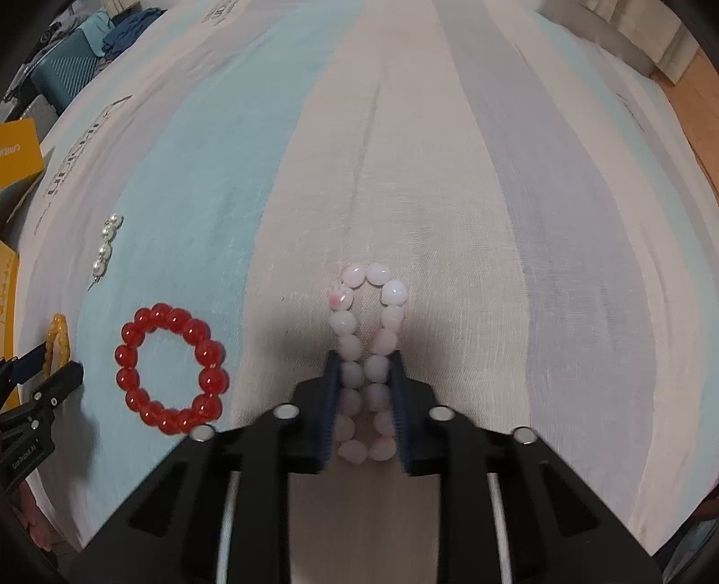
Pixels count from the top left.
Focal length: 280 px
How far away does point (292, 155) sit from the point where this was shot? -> 6.4 inches
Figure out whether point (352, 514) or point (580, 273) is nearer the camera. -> Point (352, 514)
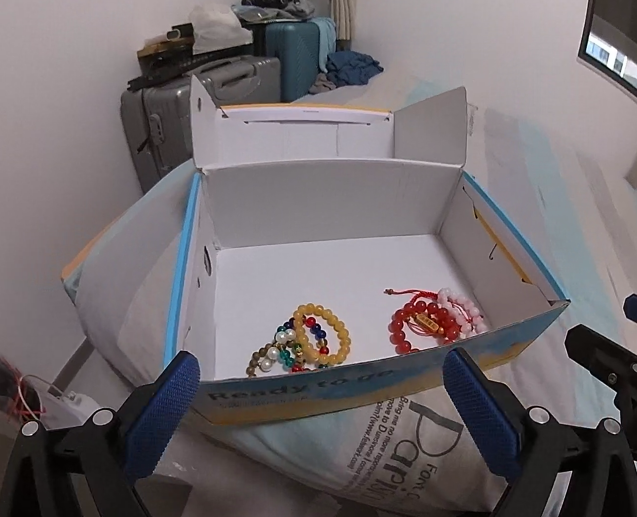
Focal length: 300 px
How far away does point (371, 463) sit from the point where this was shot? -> 9.6 inches
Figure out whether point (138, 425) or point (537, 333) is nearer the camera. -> Point (138, 425)
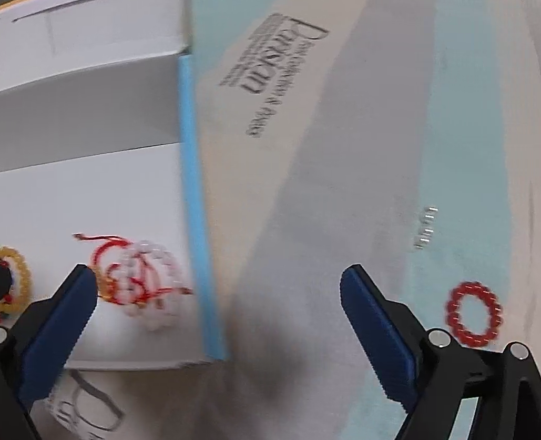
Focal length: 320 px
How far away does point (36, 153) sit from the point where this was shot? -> 11.5 inches
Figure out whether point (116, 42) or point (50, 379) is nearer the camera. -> Point (50, 379)
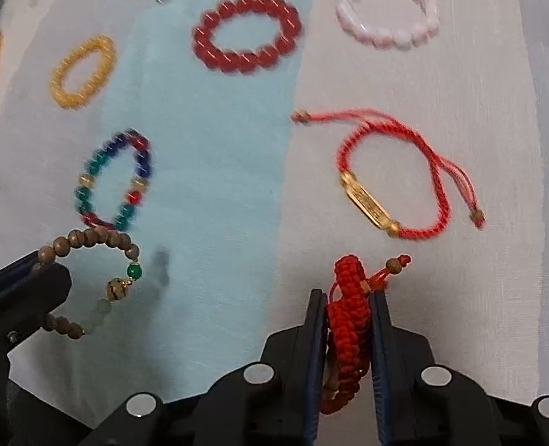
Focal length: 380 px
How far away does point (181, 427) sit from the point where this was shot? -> 2.6 inches
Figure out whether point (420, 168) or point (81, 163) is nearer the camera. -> Point (420, 168)
